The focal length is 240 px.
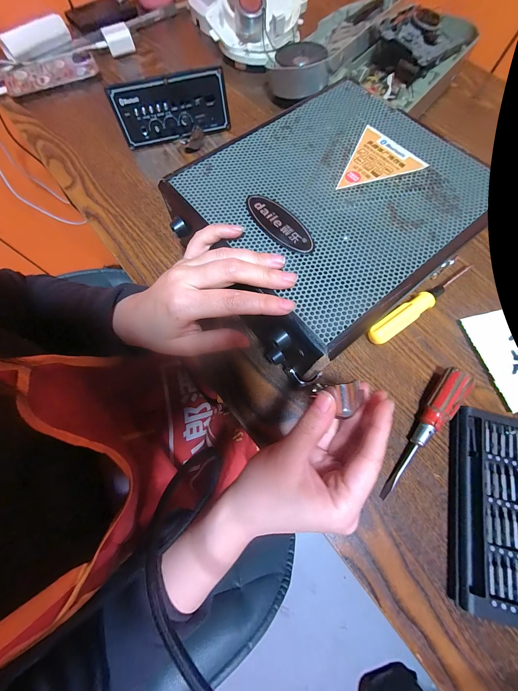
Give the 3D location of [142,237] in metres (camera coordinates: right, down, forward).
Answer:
(-0.149, -0.139, 0.308)

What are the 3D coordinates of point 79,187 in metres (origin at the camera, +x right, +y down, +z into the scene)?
(-0.252, -0.222, 0.336)

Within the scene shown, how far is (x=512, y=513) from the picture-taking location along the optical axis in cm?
19.9

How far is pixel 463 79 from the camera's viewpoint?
0.372m

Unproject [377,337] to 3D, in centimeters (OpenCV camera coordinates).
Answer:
(12.2, -0.9, 24.7)

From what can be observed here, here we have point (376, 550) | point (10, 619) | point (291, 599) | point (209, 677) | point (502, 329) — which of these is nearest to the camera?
point (10, 619)

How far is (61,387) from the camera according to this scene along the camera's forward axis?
0.657 ft

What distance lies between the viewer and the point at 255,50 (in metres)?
0.377

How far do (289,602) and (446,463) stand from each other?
89.8 centimetres

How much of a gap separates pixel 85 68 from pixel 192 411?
0.596m

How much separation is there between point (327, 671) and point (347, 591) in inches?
7.53

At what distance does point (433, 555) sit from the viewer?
0.662 feet

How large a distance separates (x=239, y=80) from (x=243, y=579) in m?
0.802

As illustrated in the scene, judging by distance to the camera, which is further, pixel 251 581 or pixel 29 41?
pixel 29 41

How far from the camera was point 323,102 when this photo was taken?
0.235 meters

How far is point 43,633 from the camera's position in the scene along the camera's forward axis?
13.3 centimetres

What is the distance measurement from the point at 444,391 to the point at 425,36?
0.479 meters

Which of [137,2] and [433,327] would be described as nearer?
[433,327]

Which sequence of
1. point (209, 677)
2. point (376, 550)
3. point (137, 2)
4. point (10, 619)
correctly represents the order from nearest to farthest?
point (10, 619) < point (376, 550) < point (209, 677) < point (137, 2)

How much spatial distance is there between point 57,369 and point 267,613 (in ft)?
1.393

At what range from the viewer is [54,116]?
0.387 m

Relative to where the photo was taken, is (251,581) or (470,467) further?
(251,581)

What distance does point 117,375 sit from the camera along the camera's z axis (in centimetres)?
27.4
